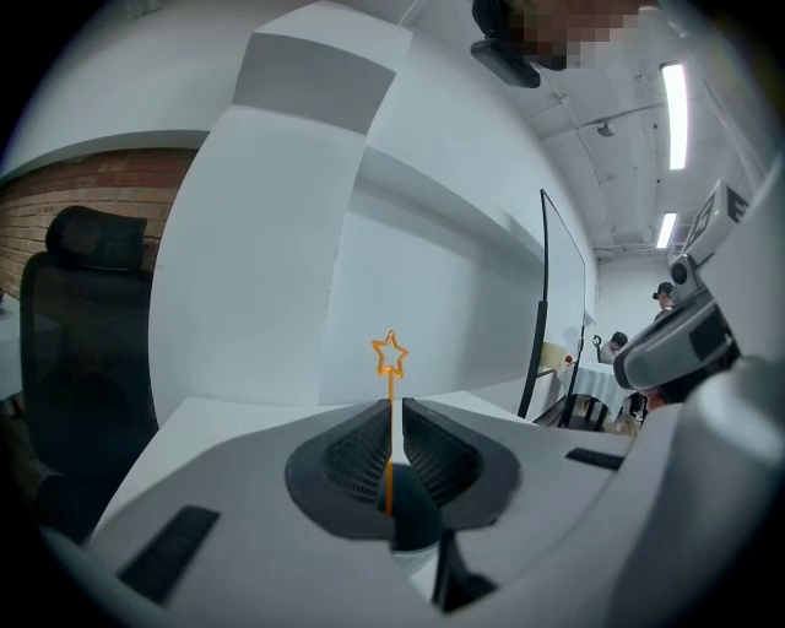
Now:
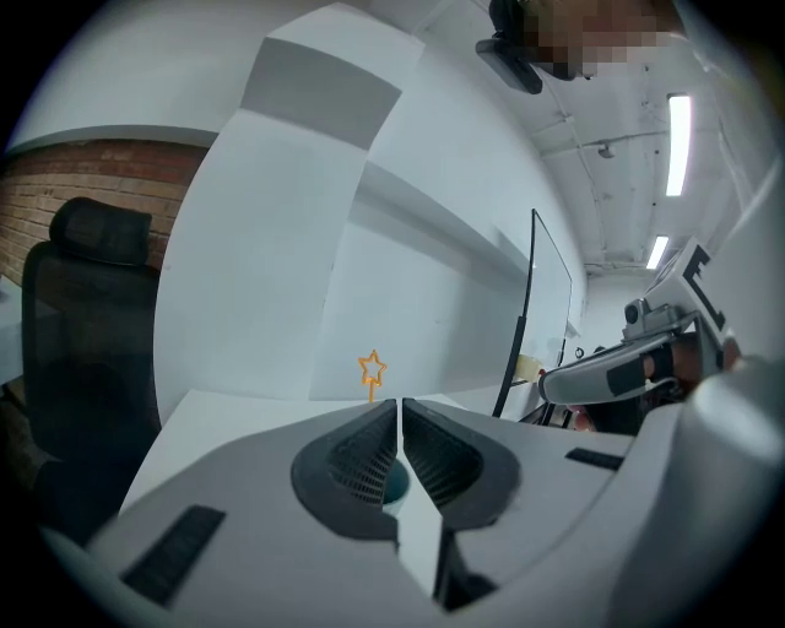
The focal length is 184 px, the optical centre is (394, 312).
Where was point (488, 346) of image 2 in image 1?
[507, 337]
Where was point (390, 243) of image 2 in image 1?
[397, 232]
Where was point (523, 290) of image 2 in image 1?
[540, 273]
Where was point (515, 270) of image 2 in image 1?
[528, 255]
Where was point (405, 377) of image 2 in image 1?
[423, 371]
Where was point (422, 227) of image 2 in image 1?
[429, 215]
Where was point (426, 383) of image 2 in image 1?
[444, 379]
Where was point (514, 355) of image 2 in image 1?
[538, 342]
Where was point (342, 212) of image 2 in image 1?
[344, 196]
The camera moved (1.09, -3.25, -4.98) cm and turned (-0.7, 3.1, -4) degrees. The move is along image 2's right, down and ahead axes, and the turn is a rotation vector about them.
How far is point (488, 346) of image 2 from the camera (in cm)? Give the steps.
Match in image 1: (507, 337)
Lens distortion: too large to triangulate
Depth by eye ≈ 115.6 cm
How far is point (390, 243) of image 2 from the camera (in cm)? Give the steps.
Match in image 1: (397, 232)
Lens distortion: small
Without the rotation = (397, 232) rotated by (0.7, -3.1, 4) degrees = (393, 229)
Parallax in y = 229 − 243 = -14 px
Pixels from centre = 229 − 312 = -83 px
Depth = (focal length × move down − pixels from centre × move ahead) / parallax = (184 × (-3.25) − (-83) × (-4.98)) / (-14) = (-598 − 413.34) / (-14) = -1011.34 / (-14) = 72.2 cm
